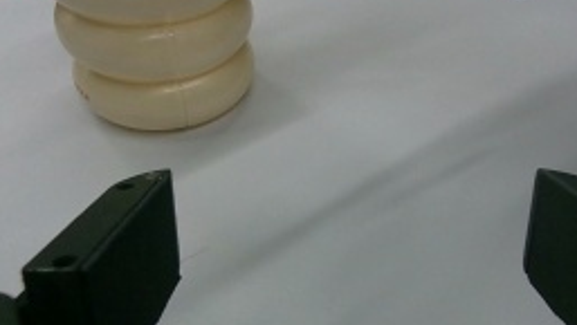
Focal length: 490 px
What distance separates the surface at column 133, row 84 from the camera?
approx. 253 mm

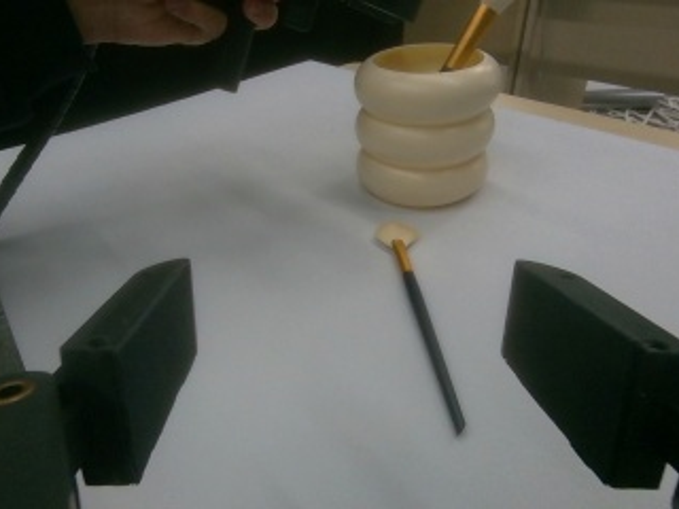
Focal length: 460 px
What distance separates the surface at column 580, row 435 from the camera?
approx. 84 mm

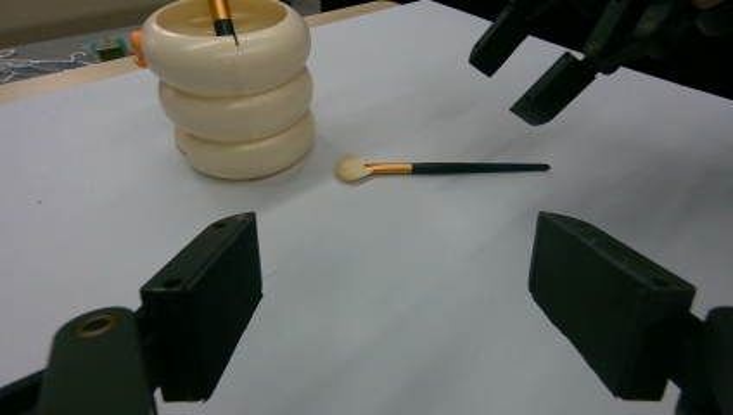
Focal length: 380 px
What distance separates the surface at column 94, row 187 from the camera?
approx. 258 mm

